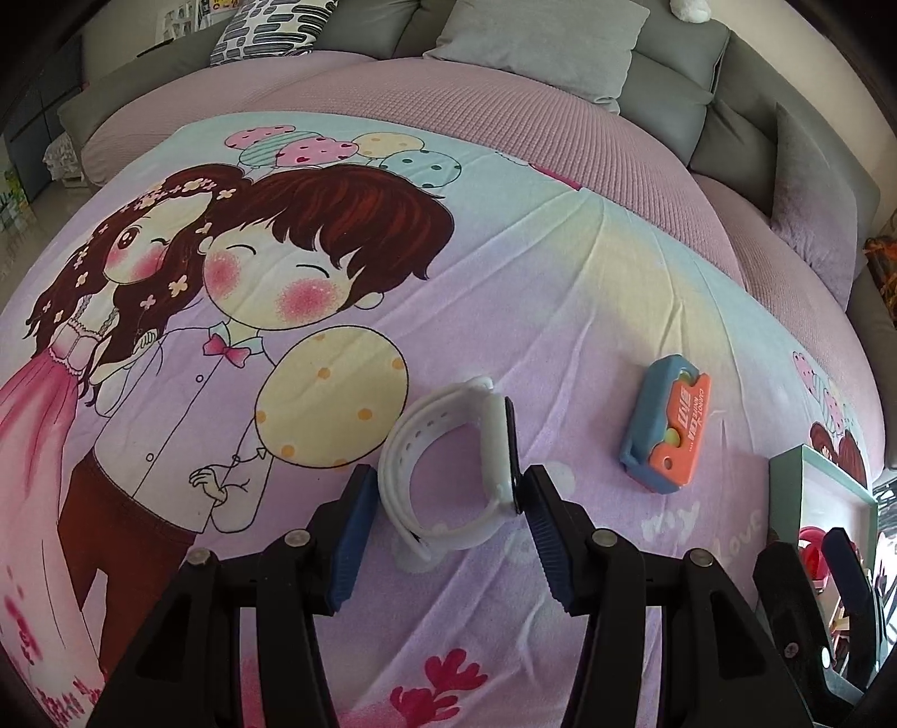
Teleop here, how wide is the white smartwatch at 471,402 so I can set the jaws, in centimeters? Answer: Around 5.0cm, I'd say.
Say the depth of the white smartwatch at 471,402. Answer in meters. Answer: Roughly 0.131m from the viewpoint.
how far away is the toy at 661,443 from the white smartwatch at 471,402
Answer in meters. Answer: That's roughly 0.088m.
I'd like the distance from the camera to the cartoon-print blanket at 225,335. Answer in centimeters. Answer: I'd estimate 13.7cm.
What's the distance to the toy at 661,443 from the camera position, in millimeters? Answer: That's 130mm.
